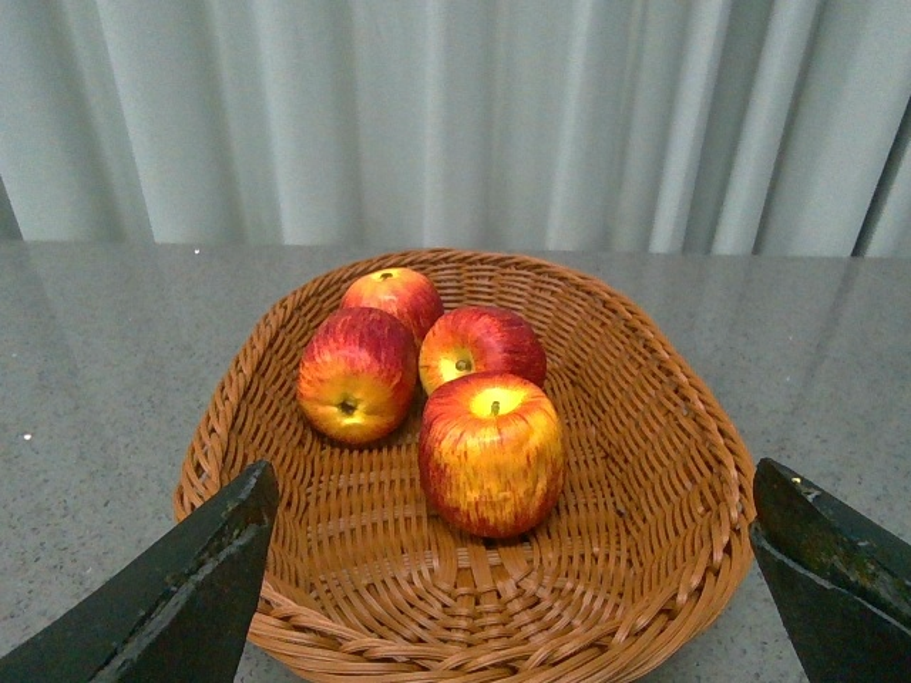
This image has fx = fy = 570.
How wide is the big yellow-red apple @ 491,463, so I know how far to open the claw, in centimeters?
6
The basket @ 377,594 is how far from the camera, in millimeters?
237
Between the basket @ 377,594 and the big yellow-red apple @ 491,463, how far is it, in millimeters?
73
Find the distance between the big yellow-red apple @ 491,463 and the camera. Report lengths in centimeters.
24
